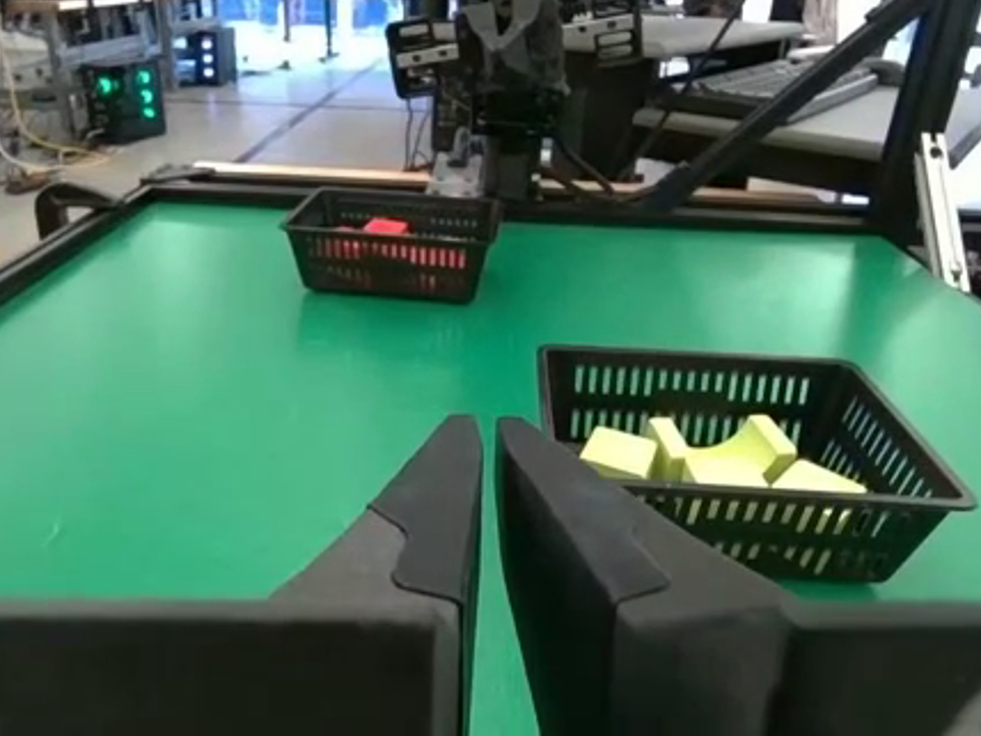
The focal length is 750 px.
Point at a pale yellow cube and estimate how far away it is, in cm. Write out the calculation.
Pixel: (615, 452)
Opposite edges: (585, 445), (653, 464)
Size in the image = √((653 − 585)² + (464 − 445)²) = 71 px
Actual size ≈ 3.2 cm
Depth = focal length × actual size / size in the image = 750 × 3.2 / 71 = 33.8 cm
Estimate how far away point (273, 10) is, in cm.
494.4
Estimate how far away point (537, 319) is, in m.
0.527
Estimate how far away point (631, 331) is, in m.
0.511
